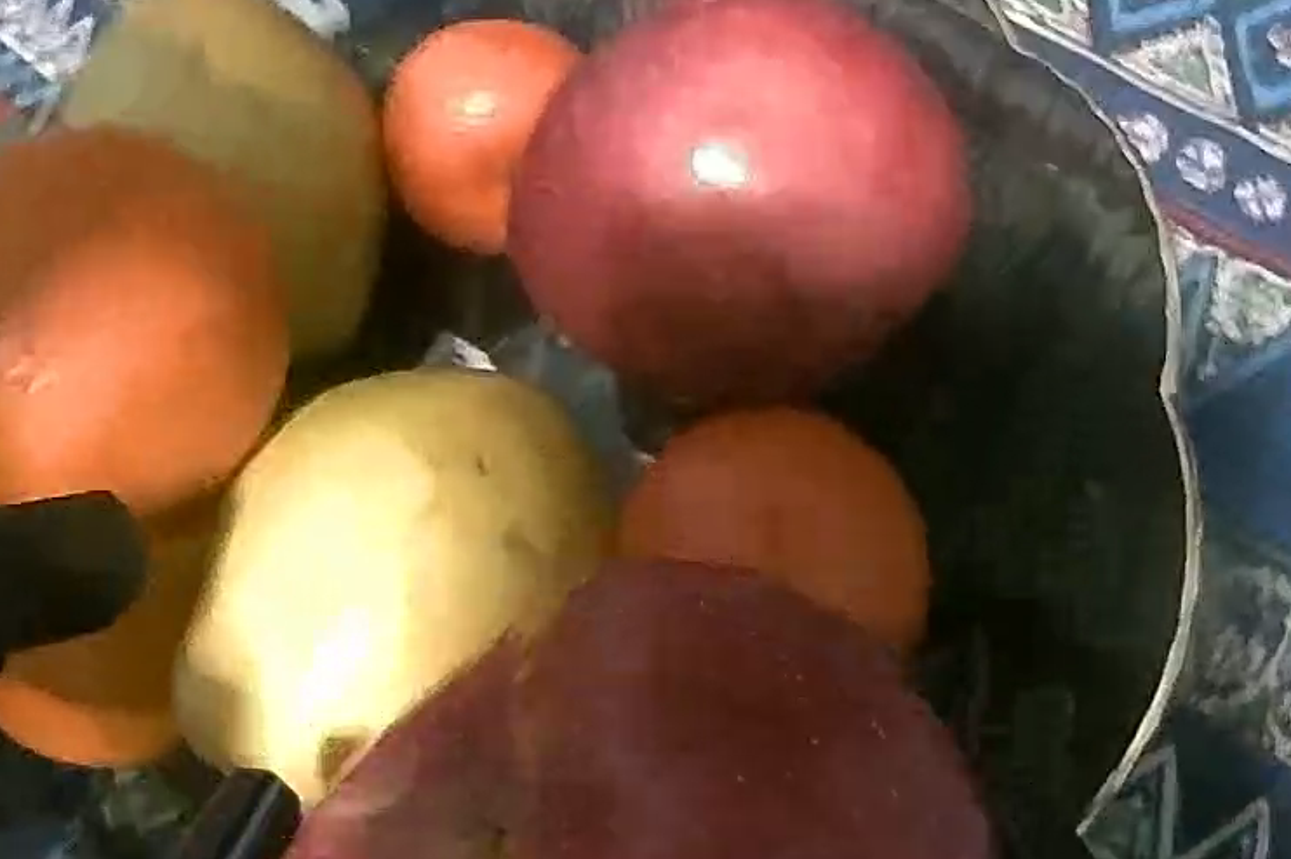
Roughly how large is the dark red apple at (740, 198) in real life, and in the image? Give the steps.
True size ≈ 5.7 cm
Opposite edges: (594, 52), (882, 340)
Apparent size = √((882 − 594)² + (340 − 52)²) = 407 px
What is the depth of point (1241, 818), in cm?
13.7
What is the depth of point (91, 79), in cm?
17.2
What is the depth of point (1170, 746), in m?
0.147
